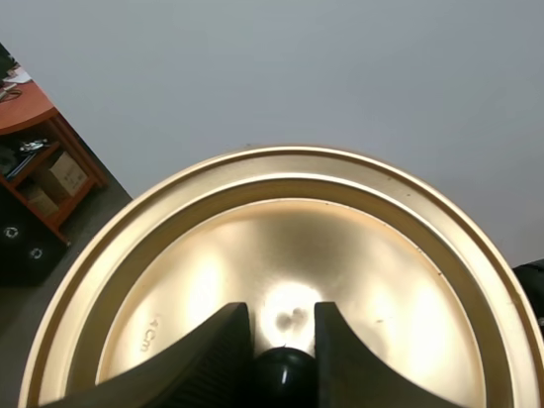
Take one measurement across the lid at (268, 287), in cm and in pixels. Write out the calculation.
True size ~ 15.5 cm
Endpoints: (72, 268), (531, 314)
Apparent size = sqrt((531 - 72)**2 + (314 - 268)**2) = 461 px
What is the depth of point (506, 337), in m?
0.123
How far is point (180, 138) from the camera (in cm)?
47.0
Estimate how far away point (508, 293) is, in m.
0.127
